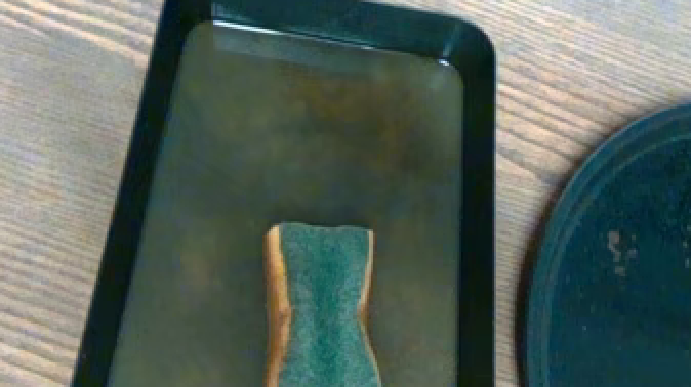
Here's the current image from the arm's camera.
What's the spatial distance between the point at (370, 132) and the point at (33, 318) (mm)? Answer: Just about 201 millimeters.
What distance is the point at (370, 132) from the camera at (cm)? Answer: I'd estimate 39.2 centimeters.
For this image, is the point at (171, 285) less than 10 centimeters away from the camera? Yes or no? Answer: no
